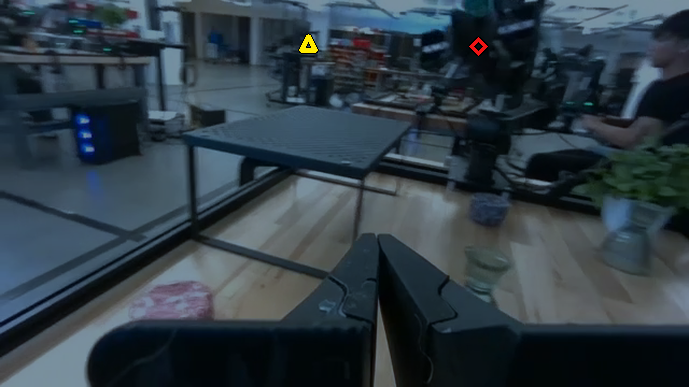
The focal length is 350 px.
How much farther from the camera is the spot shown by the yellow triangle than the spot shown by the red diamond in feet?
around 10.4ft
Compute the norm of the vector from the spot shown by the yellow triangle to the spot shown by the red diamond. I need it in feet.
around 11.6ft
